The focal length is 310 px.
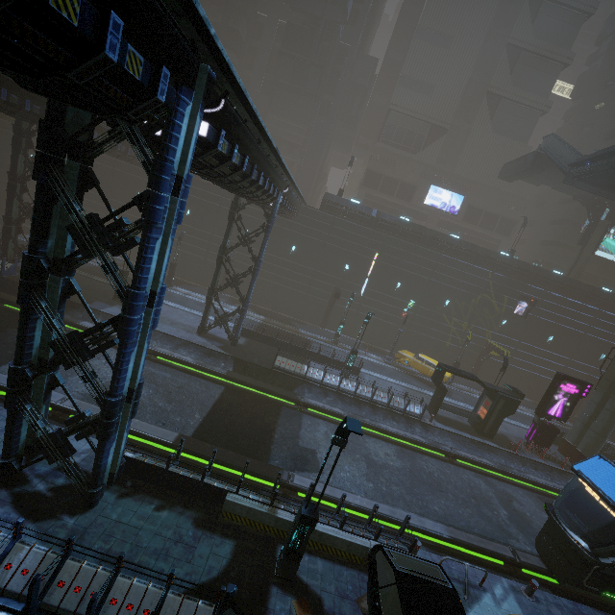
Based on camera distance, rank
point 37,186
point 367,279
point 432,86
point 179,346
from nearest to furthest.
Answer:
point 37,186, point 179,346, point 367,279, point 432,86

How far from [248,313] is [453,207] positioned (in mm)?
34781

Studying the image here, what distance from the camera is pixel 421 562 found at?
28.0 feet

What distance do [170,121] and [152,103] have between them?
2.92 ft

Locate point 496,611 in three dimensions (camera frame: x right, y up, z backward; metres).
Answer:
(6.10, -9.83, -9.94)

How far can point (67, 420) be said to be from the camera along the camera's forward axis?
9445mm

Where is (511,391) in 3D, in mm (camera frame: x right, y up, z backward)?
(14827, -6105, -22328)

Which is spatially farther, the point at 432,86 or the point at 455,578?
the point at 432,86

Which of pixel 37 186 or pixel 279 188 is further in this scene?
pixel 279 188

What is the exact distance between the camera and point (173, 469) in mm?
10102

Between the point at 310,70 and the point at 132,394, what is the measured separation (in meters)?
46.2

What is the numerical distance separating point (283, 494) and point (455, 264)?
94.8ft

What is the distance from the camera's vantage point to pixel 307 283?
34.4 meters

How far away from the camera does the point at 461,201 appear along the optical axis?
45.2 metres

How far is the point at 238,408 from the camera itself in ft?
57.1

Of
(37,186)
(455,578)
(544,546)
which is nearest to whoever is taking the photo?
(37,186)

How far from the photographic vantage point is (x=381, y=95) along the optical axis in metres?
45.9

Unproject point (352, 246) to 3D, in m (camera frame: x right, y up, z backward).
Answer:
(4.80, 6.56, -33.06)

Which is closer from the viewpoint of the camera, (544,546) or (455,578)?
(455,578)

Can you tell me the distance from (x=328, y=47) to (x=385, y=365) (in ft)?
132

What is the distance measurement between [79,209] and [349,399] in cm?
1816

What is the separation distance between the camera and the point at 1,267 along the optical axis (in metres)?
20.6

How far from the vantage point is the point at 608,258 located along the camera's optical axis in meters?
41.5
